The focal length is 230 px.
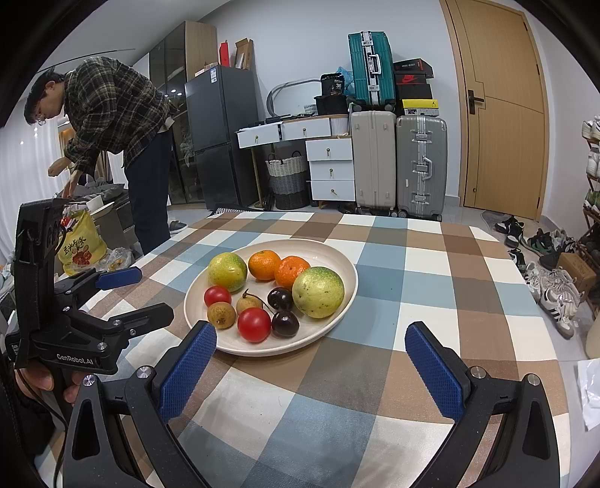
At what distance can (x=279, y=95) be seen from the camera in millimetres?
2226

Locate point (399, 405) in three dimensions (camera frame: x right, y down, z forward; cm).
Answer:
(7.1, 11.7, 14.8)

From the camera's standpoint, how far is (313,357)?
20.3 cm

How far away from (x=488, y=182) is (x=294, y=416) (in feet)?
9.66

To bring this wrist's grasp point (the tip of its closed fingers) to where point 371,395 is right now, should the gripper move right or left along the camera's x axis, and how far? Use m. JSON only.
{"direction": "right", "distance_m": 0.049}

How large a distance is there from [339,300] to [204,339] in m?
0.15

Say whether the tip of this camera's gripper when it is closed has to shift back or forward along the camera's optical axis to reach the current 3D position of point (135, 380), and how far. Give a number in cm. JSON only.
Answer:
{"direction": "back", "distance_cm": 7.5}

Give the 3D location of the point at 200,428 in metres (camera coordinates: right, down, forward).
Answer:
(-0.093, 0.142, 0.138)

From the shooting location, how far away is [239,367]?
197 millimetres

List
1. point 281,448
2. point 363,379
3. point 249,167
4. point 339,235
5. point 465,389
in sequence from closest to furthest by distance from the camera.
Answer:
point 465,389 → point 281,448 → point 363,379 → point 339,235 → point 249,167

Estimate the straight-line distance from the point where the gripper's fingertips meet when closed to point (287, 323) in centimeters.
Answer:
8.9

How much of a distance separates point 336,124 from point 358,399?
204.3 centimetres

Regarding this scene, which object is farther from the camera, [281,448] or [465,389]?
[281,448]

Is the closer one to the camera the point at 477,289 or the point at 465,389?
the point at 465,389

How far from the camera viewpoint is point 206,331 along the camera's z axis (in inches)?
3.85

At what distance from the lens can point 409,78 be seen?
1.32m

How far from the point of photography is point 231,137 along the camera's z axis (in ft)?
7.30

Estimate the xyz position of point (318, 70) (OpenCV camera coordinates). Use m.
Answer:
(0.083, -2.010, 1.836)

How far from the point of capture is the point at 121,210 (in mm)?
1395

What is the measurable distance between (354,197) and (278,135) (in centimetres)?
94.4

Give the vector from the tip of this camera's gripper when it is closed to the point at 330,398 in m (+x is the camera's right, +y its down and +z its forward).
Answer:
(0.015, 0.077, 0.035)

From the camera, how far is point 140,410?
42 mm

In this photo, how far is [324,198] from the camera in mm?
2210

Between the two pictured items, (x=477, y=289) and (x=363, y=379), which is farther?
(x=477, y=289)

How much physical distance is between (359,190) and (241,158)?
146.3 centimetres

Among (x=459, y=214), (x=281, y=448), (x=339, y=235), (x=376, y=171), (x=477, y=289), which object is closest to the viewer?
(x=281, y=448)

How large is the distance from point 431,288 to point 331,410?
194 millimetres
